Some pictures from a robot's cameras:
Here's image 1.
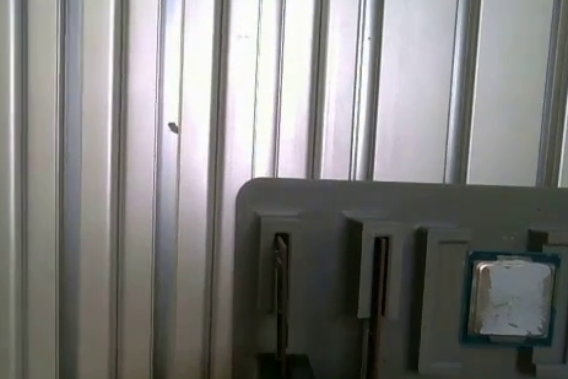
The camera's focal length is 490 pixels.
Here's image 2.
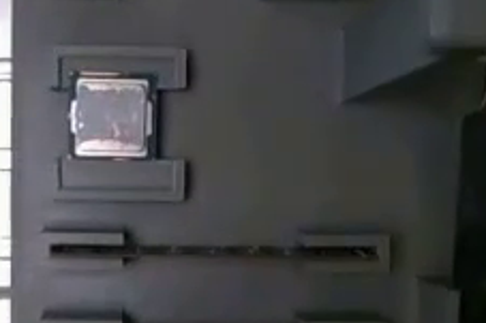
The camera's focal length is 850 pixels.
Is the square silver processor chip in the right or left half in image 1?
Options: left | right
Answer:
right
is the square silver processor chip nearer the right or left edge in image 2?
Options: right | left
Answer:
left
